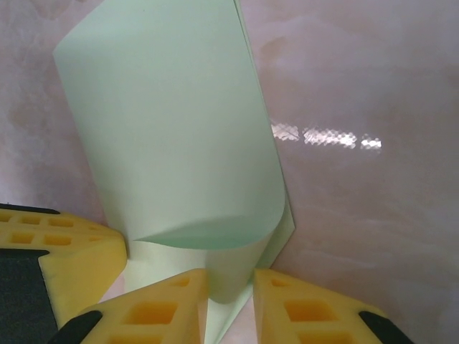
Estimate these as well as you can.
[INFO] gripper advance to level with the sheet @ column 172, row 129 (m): 0.03
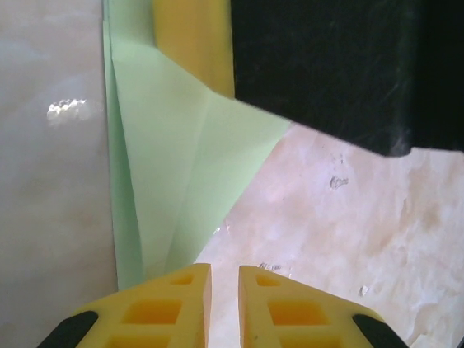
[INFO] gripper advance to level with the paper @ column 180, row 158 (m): 0.02
